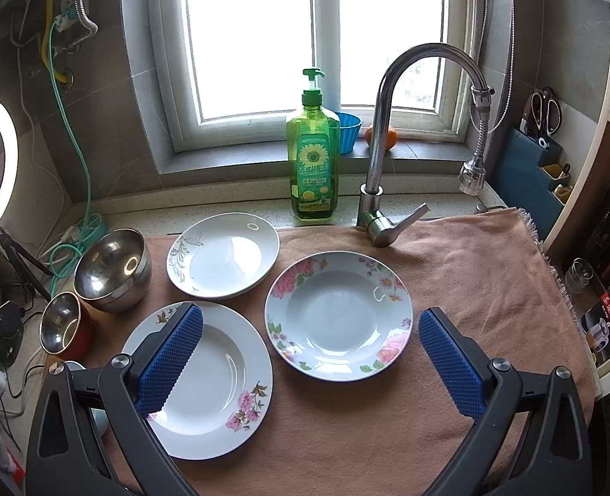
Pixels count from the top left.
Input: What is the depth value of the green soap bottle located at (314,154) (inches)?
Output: ~16.3 inches
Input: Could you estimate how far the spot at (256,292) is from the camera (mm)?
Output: ~357 millimetres
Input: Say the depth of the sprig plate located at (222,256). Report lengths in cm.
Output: ~40.6 centimetres
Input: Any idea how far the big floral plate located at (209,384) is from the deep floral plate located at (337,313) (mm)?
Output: ~182 millimetres
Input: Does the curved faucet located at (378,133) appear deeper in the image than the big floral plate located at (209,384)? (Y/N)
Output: Y
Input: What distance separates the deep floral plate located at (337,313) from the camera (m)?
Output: ~0.328 metres
